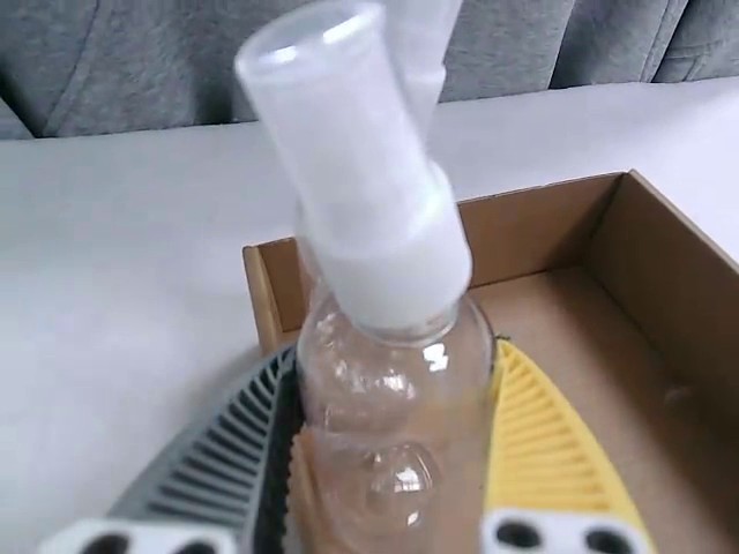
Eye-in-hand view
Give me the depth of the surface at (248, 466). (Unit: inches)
It's 3.6 inches away.
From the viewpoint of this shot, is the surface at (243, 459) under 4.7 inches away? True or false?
true
